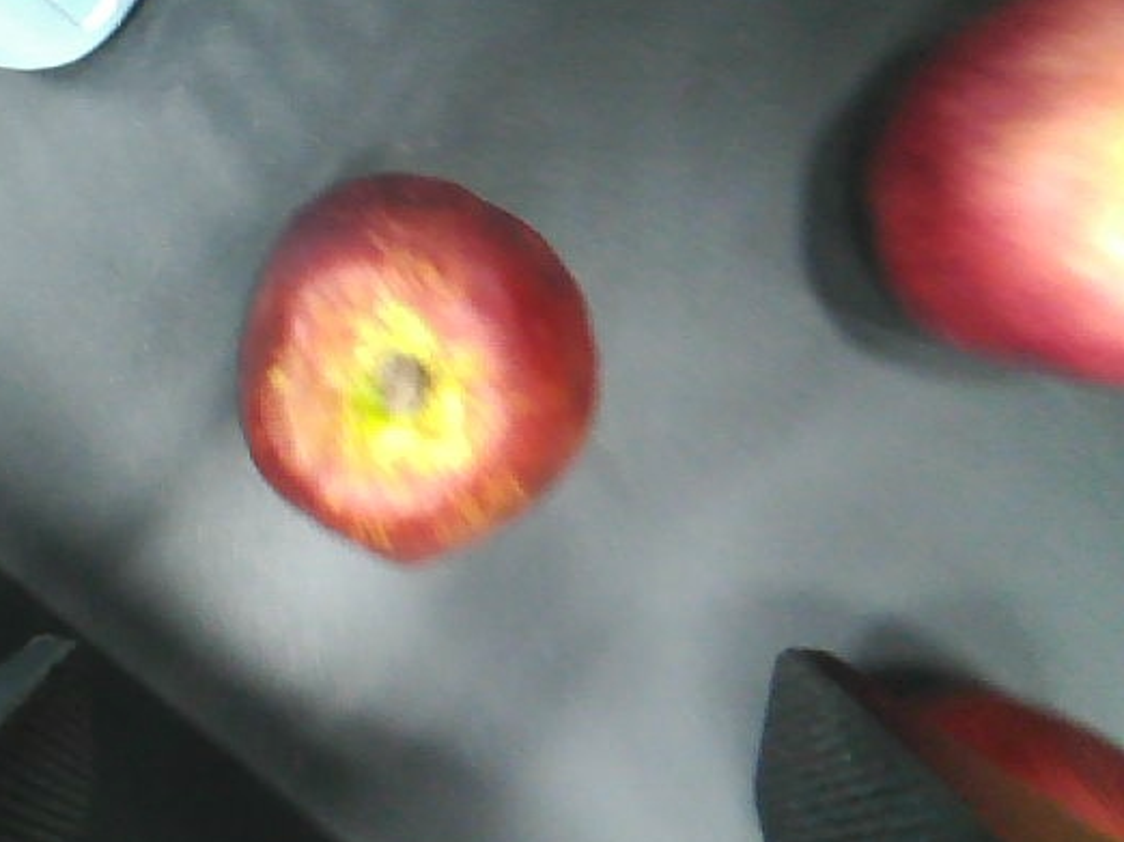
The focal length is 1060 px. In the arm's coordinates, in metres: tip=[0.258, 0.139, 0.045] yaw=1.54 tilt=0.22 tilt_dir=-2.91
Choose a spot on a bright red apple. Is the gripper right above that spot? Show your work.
Bright red apple: at (420, 349)
Where the gripper would land: (458, 555)
Gap right in the picture ≈ -0.007 m
Gap up in the picture ≈ 0.038 m
Picture right, in the arm's axes = (cos(yaw), sin(yaw)) = (cos(1.54), sin(1.54)) = (0.031, 1.000)
Picture up, in the arm's axes = (-sin(yaw), cos(yaw)) = (-1.000, 0.031)
Move = gap right × picture right + gap up × picture up = -0.007 × (0.031, 1.000) + 0.038 × (-1.000, 0.031) = (-0.038, -0.006) m
Goal = tip + move = (0.258, 0.139) + (-0.038, -0.006) = (0.220, 0.133) m
Length of the move = √((-0.038)² + (-0.006)²) = 0.038 m
Lined up (within 0.02 m)? 0.038 ≥ 0.02, so no
